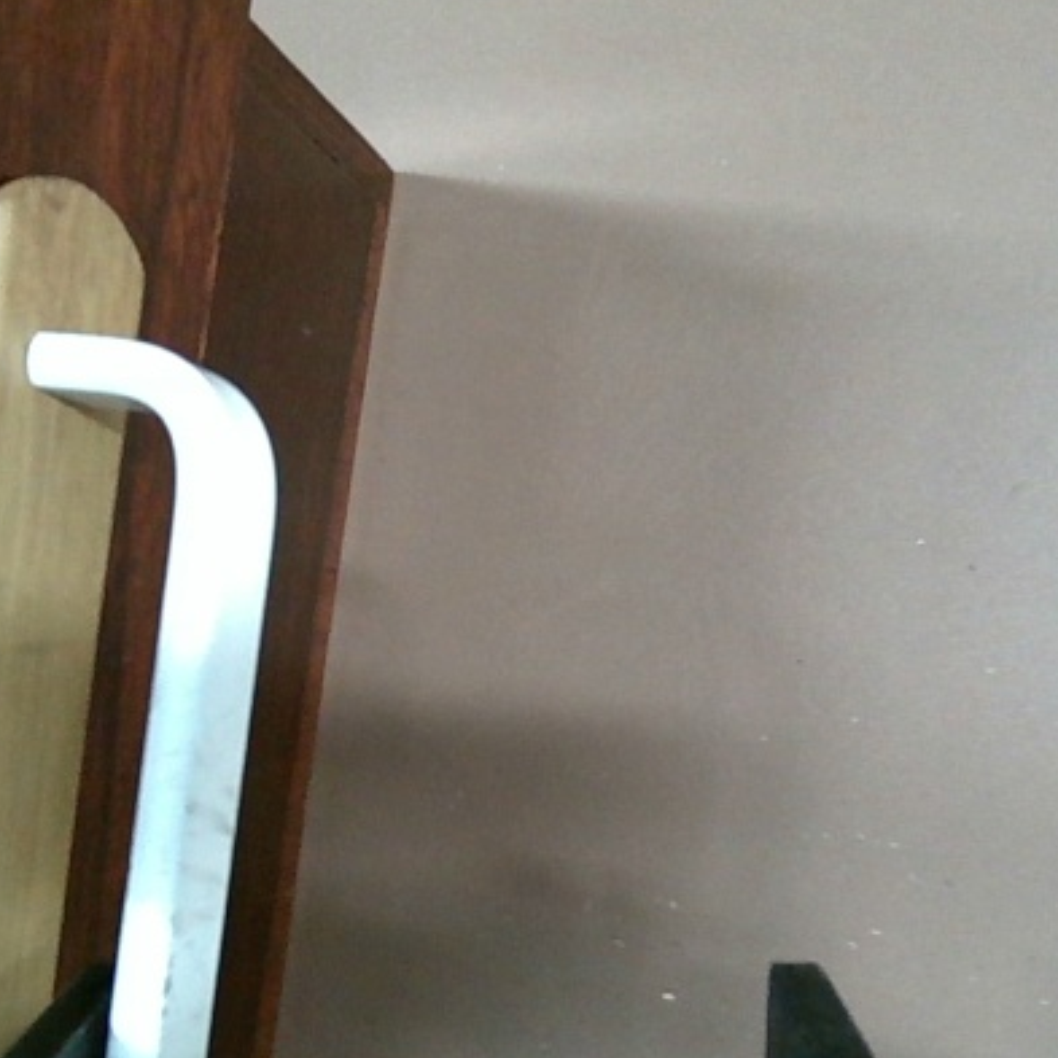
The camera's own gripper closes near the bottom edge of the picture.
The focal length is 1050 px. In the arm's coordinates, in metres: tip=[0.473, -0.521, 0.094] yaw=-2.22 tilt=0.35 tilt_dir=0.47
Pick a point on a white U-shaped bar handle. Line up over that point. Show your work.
White U-shaped bar handle: pixel (227, 477)
Spot straight below the gripper: (615, 890)
Gap right in the picture: about -0.010 m
Gap up in the picture: about 0.078 m
Picture right, in the arm's axes = (cos(yaw), sin(yaw)) = (cos(-2.22), sin(-2.22)) = (-0.605, -0.797)
Picture up, in the arm's axes = (-sin(yaw), cos(yaw)) = (0.797, -0.605)
Move = gap right * picture right + gap up * picture up = -0.010 * (-0.605, -0.797) + 0.078 * (0.797, -0.605) = (0.068, -0.039) m
Goal = tip + move = (0.473, -0.521) + (0.068, -0.039) = (0.541, -0.560) m
Distance to move = sqrt(0.068^2 + (-0.039)^2) = 0.078 m
Lined up already (within 0.02 m)? 0.078 >= 0.02, so no
